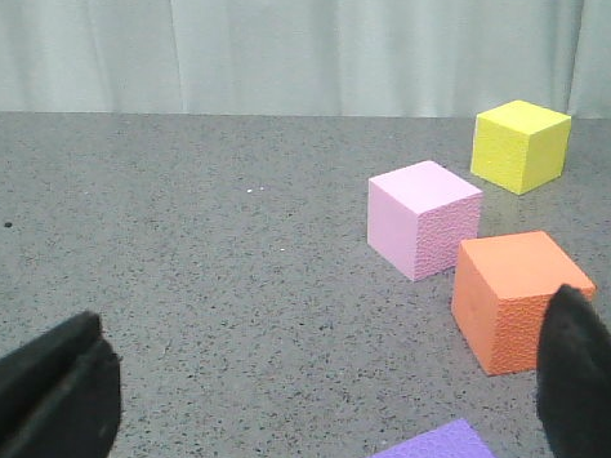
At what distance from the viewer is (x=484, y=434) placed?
1.129 ft

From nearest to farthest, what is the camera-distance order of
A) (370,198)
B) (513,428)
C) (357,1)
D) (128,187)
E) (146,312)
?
(513,428), (146,312), (370,198), (128,187), (357,1)

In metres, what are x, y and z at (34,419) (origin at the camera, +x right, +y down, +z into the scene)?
(-0.032, 0.023, 0.079)

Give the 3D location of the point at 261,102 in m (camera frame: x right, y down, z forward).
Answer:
(-0.051, -0.147, 0.739)

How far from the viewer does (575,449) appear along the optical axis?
90 millimetres

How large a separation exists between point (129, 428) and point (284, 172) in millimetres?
318

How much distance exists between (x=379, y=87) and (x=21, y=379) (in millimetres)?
678

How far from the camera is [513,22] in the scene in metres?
0.664

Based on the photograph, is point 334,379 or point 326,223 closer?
point 334,379

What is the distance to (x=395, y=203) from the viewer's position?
450mm

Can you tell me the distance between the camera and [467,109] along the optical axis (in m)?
0.722

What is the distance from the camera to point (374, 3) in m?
0.674

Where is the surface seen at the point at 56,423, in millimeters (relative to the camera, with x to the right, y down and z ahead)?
(-31, 24, 82)

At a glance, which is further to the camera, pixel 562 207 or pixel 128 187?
pixel 128 187

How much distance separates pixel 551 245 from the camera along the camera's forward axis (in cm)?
39.0

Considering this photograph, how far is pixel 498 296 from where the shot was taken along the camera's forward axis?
1.144 ft

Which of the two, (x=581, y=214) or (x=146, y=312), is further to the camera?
(x=581, y=214)

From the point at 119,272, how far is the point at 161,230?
0.204 feet

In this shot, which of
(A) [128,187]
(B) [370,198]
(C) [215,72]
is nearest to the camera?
(B) [370,198]

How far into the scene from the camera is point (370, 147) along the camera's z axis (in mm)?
663

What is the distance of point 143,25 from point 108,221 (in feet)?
0.871

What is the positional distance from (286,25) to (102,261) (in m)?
0.340

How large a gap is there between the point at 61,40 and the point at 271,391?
52.7 centimetres
